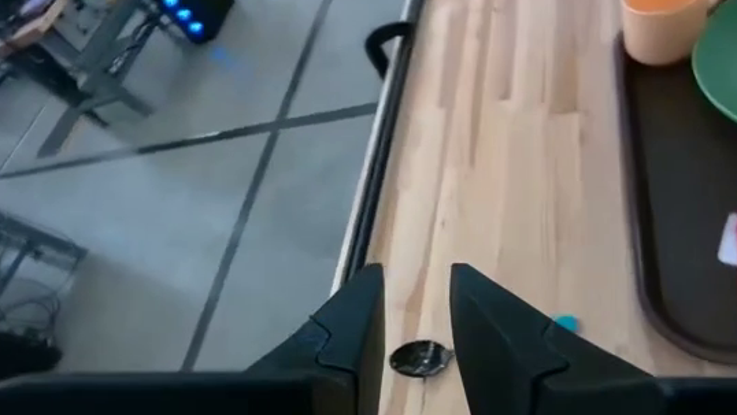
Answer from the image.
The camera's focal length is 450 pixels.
Prompt: State the distance between the gripper fingertips and the white card.
Options: 9.8 cm | 20.9 cm | 44.5 cm
Response: 44.5 cm

